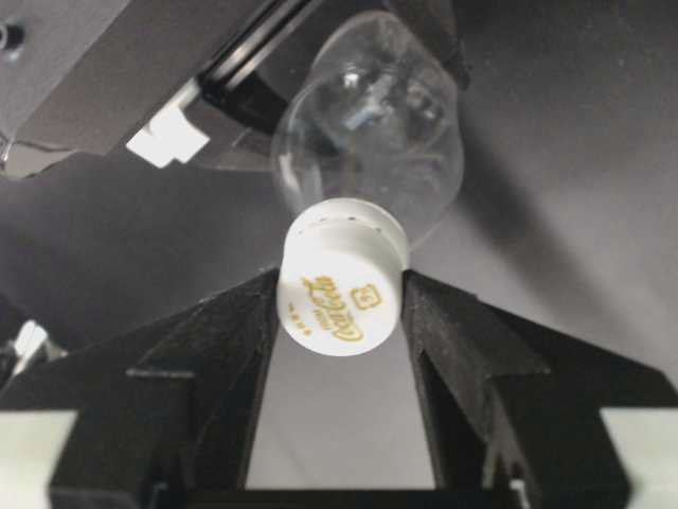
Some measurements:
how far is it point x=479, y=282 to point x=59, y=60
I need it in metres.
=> 0.27 m
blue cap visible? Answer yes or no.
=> No
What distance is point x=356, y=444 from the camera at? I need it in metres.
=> 0.45 m
